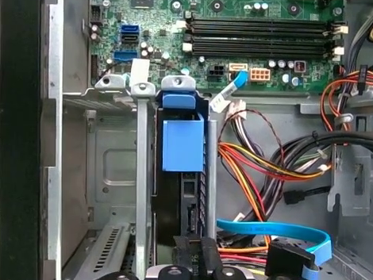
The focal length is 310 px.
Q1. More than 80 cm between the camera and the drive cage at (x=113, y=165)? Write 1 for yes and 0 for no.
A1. 0

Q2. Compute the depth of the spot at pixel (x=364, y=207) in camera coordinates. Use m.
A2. Around 0.271 m.

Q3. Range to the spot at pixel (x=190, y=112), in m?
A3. I'd estimate 0.162 m.

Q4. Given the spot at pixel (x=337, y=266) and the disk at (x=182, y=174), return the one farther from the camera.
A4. Looks like the spot at pixel (x=337, y=266).

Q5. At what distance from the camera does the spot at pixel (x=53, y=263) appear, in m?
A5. Close to 0.149 m.

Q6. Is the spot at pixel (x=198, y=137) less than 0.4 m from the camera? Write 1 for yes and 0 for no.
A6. 1

